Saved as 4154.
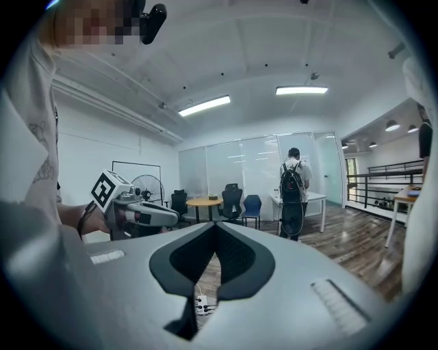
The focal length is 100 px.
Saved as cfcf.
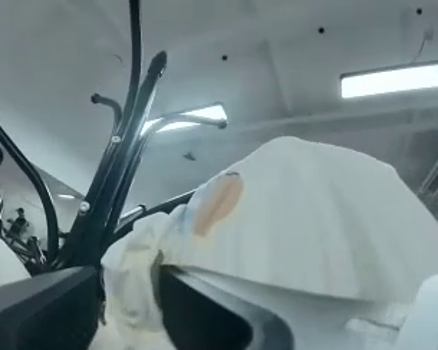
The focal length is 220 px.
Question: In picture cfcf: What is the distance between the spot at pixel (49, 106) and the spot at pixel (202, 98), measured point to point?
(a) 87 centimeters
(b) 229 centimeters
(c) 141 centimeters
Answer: (b) 229 centimeters

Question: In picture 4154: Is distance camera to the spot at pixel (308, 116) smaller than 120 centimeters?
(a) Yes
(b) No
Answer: (b) No

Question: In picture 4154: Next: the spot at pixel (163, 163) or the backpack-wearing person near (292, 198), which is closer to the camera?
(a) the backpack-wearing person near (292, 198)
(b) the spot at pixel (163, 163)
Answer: (a) the backpack-wearing person near (292, 198)

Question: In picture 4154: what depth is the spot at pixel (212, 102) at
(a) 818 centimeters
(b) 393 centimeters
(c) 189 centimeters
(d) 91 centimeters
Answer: (c) 189 centimeters

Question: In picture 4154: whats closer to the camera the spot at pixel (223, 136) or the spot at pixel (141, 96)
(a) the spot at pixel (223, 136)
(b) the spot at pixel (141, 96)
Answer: (b) the spot at pixel (141, 96)

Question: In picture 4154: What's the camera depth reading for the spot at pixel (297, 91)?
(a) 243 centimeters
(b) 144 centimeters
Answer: (b) 144 centimeters

